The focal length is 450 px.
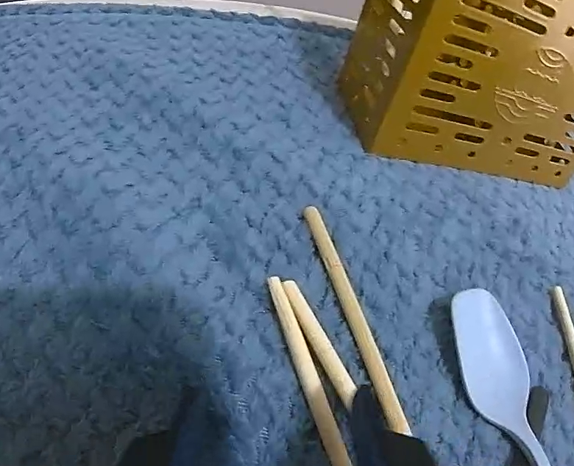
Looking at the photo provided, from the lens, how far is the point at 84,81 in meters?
0.23

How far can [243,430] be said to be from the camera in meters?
0.13

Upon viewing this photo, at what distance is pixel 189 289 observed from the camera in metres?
0.16

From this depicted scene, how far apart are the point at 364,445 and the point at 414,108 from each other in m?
0.17

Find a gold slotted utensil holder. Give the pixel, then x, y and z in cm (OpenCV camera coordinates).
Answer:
(489, 63), at (9.8, -8.5, 19.5)

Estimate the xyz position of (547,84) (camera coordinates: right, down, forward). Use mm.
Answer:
(137, -83, 205)

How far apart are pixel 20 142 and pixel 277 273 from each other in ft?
0.46

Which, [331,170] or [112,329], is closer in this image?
[112,329]

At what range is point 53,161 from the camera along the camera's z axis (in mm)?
185

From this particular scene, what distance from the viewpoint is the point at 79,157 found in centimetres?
18.8

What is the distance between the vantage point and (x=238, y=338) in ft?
0.49

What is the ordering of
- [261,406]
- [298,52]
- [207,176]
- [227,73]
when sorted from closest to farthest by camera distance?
1. [261,406]
2. [207,176]
3. [227,73]
4. [298,52]

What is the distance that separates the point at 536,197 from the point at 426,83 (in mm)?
112

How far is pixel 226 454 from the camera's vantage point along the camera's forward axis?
0.400ft

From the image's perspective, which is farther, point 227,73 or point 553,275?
point 227,73

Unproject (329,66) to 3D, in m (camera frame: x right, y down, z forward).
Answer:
(0.028, -0.112, 0.291)

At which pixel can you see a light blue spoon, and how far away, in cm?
(497, 372), 15.4 cm

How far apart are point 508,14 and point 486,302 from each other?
13.1 centimetres

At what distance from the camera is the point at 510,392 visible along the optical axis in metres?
0.15

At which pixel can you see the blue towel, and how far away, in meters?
(19, 173), 0.177 meters
